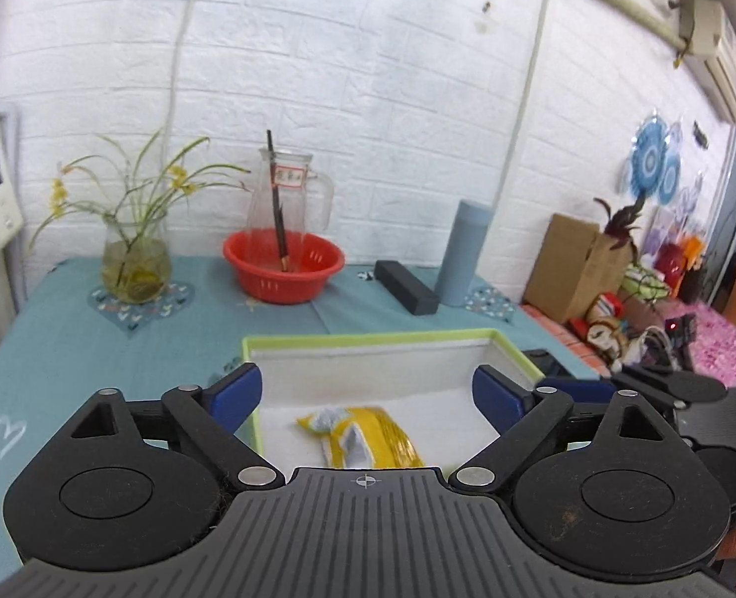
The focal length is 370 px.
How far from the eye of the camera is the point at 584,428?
0.083m

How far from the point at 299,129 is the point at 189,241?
0.882 feet

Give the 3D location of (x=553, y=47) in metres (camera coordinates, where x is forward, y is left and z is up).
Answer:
(0.619, -0.422, 0.564)

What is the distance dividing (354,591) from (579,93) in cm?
101.3

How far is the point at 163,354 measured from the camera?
379 millimetres

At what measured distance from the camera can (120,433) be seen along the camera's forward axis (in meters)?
0.066

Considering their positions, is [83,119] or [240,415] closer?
[240,415]

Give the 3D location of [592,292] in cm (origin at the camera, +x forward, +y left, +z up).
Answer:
(84.9, -59.0, 1.1)

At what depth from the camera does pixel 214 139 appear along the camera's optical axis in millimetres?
515

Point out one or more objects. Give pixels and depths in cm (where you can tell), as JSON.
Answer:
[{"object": "black case", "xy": [405, 292], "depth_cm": 61.4}, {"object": "red basket", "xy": [283, 288], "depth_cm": 50.9}, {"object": "yellow snack packet", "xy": [363, 435], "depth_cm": 28.9}, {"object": "glass jug", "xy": [288, 189]}, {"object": "grey-blue flask", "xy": [462, 253], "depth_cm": 61.3}, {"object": "flower vase", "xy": [136, 262], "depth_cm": 43.0}]

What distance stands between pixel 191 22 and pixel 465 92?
1.683 feet

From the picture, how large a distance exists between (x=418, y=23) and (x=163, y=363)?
0.663 m

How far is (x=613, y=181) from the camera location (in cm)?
90.5

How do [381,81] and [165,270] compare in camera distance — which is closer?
[165,270]

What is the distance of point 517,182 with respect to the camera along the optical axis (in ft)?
2.548

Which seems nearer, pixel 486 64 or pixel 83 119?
pixel 83 119

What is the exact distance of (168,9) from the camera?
0.369 meters

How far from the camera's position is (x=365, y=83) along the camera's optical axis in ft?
1.818
